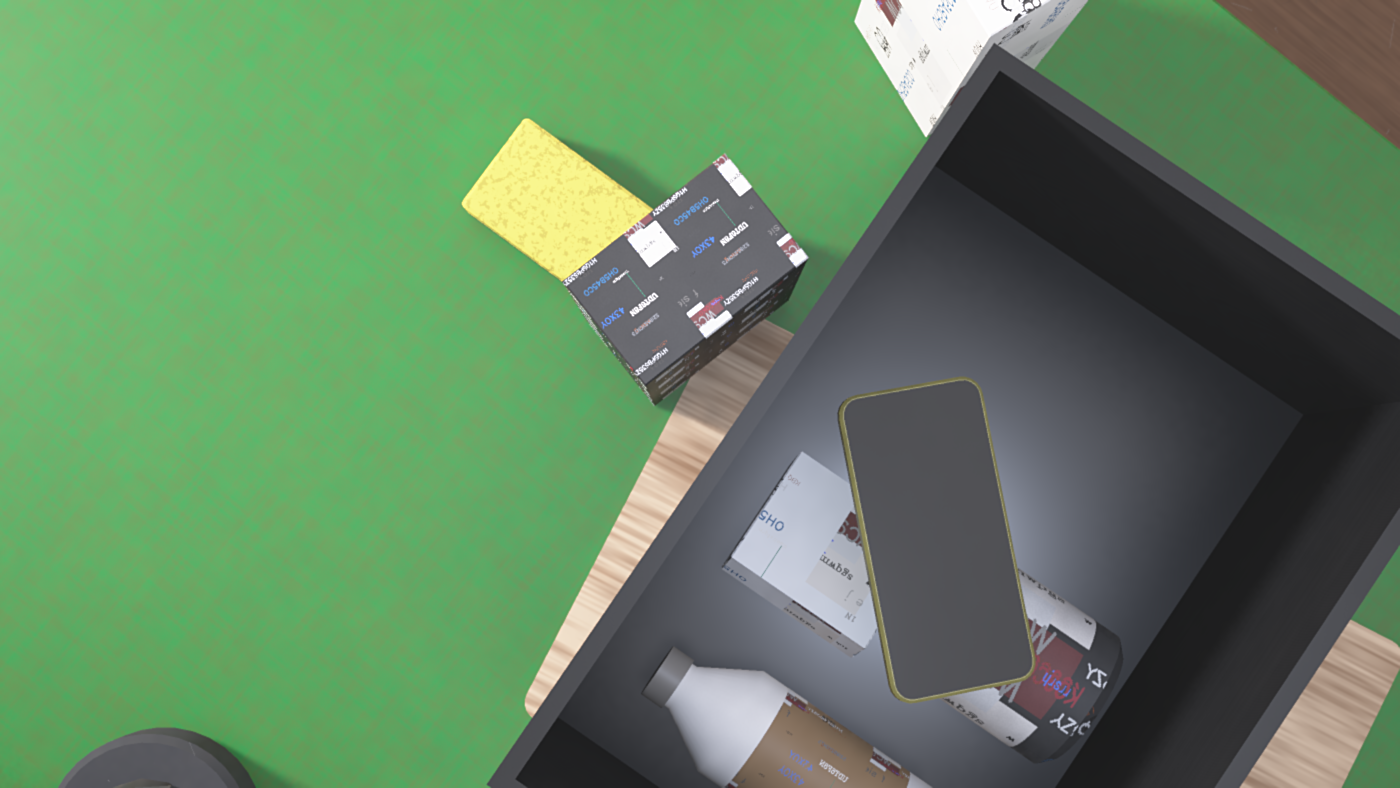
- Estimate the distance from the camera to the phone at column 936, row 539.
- Around 88 centimetres.
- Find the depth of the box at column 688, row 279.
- It's roughly 80 centimetres from the lens.
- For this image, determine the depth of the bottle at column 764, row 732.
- Close to 90 centimetres.
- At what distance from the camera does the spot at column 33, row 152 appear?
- Approximately 98 centimetres.
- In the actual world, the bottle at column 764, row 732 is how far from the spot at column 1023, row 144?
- Roughly 32 centimetres in a straight line.
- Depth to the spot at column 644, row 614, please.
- Its depth is about 97 centimetres.
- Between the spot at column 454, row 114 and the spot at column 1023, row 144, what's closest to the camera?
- I'd say the spot at column 1023, row 144.
